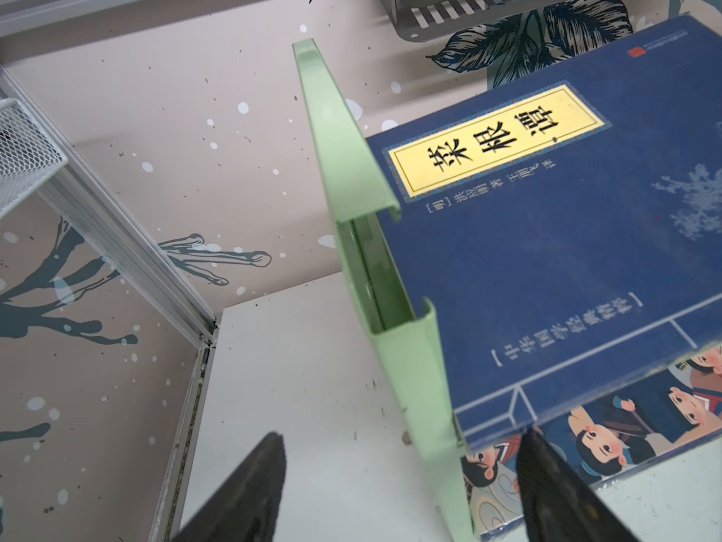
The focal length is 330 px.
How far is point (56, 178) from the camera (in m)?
0.379
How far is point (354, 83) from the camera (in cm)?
43.4
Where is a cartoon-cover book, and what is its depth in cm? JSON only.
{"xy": [666, 413], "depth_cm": 21.3}
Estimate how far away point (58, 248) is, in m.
0.384
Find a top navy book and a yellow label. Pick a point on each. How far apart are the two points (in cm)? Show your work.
Top navy book: pixel (636, 199), depth ≈ 12.2 cm
Yellow label: pixel (549, 118), depth ≈ 15.2 cm
Offset across the image ≈ 4.4 cm
Depth offset = 15.2 − 12.2 = 3.0 cm
Straight-line distance = √(offset across the image² + depth offset²) = √(4.4² + 3.0²) = 5.3 cm
